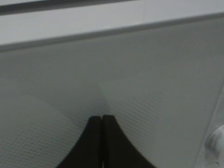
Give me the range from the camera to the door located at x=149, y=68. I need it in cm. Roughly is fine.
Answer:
12
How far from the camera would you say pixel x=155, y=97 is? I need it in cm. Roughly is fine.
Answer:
13
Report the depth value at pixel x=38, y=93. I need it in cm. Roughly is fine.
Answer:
10
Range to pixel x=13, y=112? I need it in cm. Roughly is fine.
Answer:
10
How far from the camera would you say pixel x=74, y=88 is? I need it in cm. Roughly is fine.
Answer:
11
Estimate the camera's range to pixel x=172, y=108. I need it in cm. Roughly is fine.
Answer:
15
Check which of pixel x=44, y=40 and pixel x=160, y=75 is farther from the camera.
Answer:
pixel x=160, y=75
